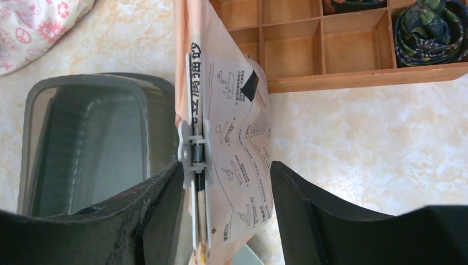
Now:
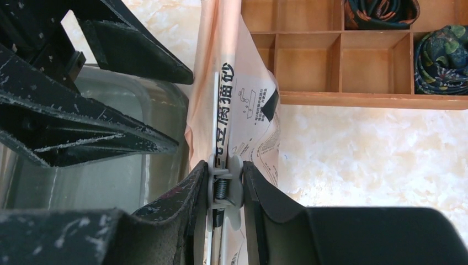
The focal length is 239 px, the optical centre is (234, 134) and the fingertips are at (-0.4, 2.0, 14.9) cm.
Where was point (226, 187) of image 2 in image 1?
[202, 151]
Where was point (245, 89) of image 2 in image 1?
[223, 72]
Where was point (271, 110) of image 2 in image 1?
[251, 90]
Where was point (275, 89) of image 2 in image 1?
[253, 71]
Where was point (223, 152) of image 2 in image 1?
[197, 121]
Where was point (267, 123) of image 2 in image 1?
[249, 103]
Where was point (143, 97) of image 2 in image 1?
[139, 96]
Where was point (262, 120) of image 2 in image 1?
[243, 100]
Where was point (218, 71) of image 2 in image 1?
[189, 51]
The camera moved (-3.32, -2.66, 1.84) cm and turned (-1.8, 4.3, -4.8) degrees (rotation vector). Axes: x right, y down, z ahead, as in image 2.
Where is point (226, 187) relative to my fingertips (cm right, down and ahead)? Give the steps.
Same point in image 1: (202, 151)
Lens distortion: small
Without the rotation = (202, 151) rotated by (1.8, -4.3, 4.8) degrees = (183, 140)
Parallax in y = 140 - 187 = -47 px
Pixels from centre = 140 - 134 = 6 px
Depth = (focal length * move down - pixels from centre * move ahead) / parallax = (239 * (-2.66) - 6 * 1.84) / (-47) = (-635.74 - 11.04) / (-47) = -646.78 / (-47) = 13.8 cm
Right of the camera = (x - centre x) * depth / focal length = (226 - 234) * 13.8 / 239 = -0.5 cm
Down from the camera = (y - centre y) * depth / focal length = (187 - 134) * 13.8 / 239 = 3.1 cm
Offset = (right, down, depth) - fingertips = (-0.5, 3.1, 13.8) - (-0.4, 2.0, 14.9) = (-0.1, 1.1, -1.1) cm
Is that point where the fingertips would close? yes
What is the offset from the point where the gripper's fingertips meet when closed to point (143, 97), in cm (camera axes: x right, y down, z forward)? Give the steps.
Same point in image 1: (139, 96)
Lens distortion: small
Without the rotation = (139, 96) rotated by (1.8, -4.3, 4.8) degrees = (121, 78)
Parallax in x = 121 - 143 = -22 px
Pixels from centre = 121 - 234 = -113 px
Depth = (focal length * move right - pixels from centre * move ahead) / parallax = (239 * (-3.32) - (-113) * 1.84) / (-22) = (-793.48 - (-207.92)) / (-22) = -585.56 / (-22) = 26.6 cm
Right of the camera = (x - centre x) * depth / focal length = (143 - 234) * 26.6 / 239 = -10.1 cm
Down from the camera = (y - centre y) * depth / focal length = (97 - 134) * 26.6 / 239 = -4.1 cm
Offset = (right, down, depth) - fingertips = (-10.1, -4.1, 26.6) - (-0.4, 2.0, 14.9) = (-9.7, -6.1, 11.7) cm
Is that point where the fingertips would close? no
